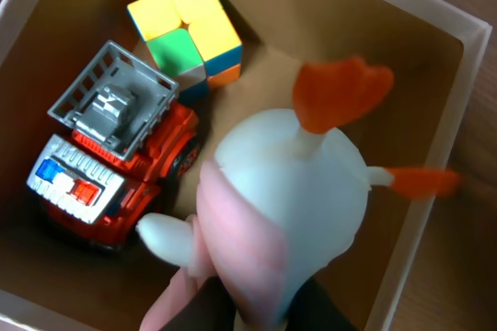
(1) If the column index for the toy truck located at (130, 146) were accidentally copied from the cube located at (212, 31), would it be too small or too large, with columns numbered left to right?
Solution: too large
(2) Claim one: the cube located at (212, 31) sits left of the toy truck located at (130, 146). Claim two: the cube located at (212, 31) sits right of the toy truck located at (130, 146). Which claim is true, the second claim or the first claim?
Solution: the second claim
